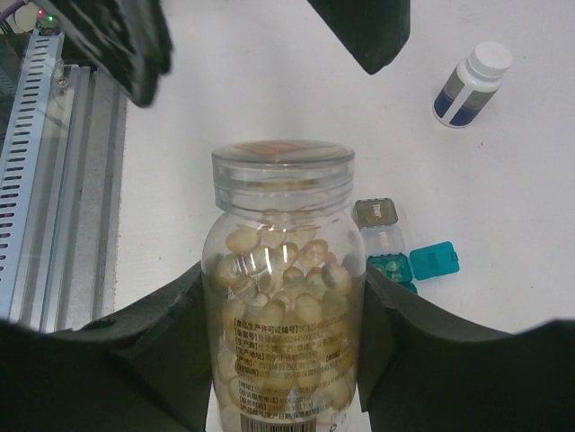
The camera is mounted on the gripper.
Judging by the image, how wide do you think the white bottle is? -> roughly 4.8 cm
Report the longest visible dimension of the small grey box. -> roughly 4.3 cm
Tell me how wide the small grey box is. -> roughly 2.7 cm
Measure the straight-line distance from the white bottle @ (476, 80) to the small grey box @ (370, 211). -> roughly 17.9 cm
